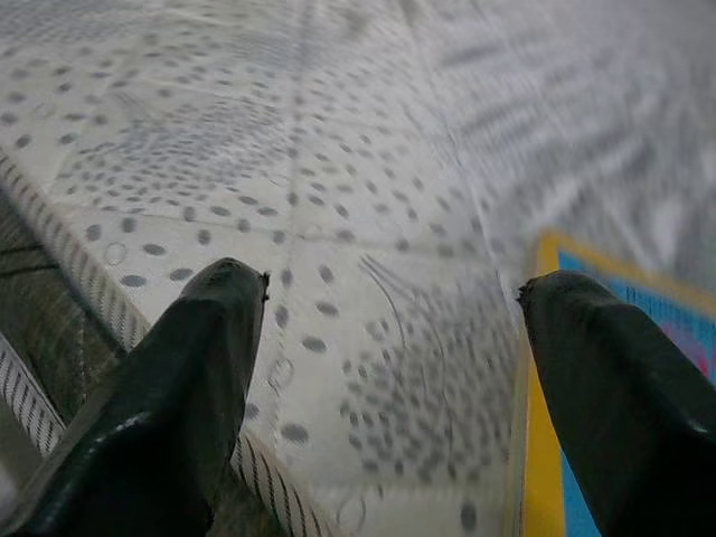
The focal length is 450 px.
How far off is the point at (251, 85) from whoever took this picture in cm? The camera is 27.3 centimetres from the point at (251, 85).
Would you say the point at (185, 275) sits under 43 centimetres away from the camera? Yes
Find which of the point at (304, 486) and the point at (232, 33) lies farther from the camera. Looks like the point at (232, 33).
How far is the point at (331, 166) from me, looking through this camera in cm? Looks like 23.9 centimetres.
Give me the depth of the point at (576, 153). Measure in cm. Looks like 32.5 centimetres.
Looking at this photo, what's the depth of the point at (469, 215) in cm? Roughly 24.1 centimetres from the viewpoint.
